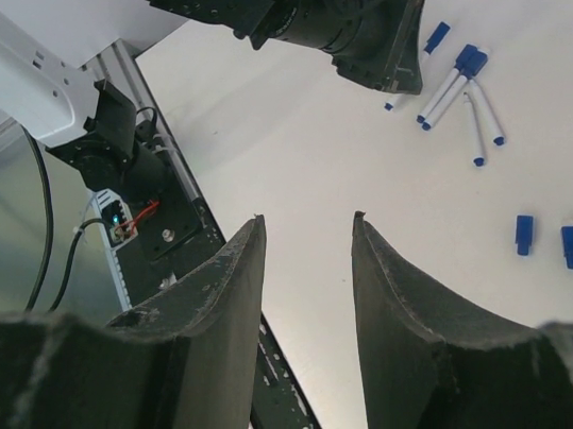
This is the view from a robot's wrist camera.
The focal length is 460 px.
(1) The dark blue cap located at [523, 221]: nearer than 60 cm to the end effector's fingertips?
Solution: yes
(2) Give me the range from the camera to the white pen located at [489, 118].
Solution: 45.2 cm
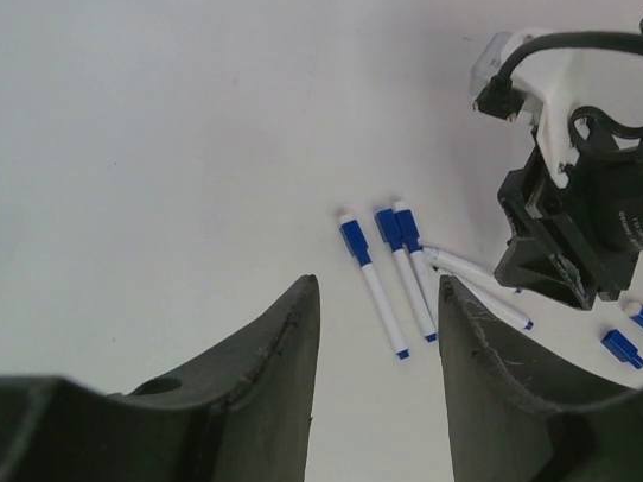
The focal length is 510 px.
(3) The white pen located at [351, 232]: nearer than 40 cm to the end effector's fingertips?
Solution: yes
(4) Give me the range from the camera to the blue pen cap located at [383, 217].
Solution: 39.0 cm
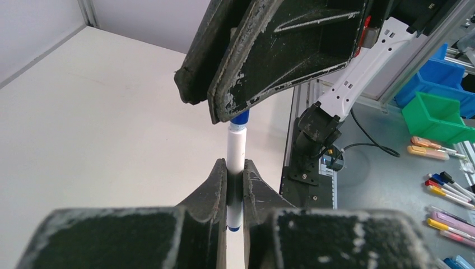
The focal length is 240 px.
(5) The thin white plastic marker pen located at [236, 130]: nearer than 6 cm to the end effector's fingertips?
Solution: yes
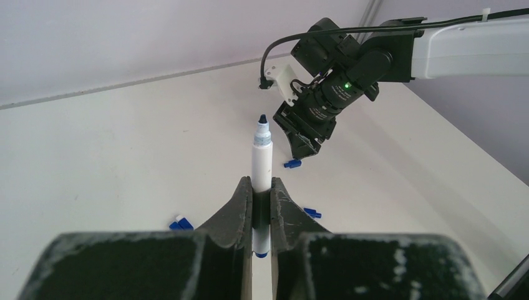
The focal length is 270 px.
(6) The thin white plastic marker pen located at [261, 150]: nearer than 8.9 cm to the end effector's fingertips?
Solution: yes
